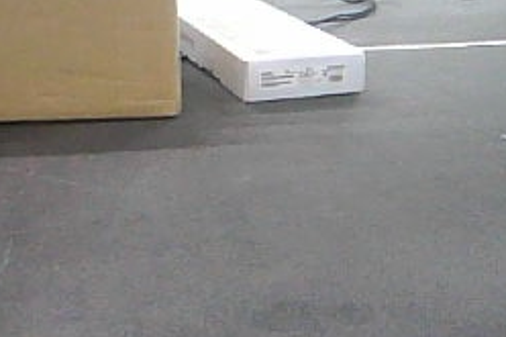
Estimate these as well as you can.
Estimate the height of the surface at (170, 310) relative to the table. It's 0.0 cm up.
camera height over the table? It's 25.2 cm up.
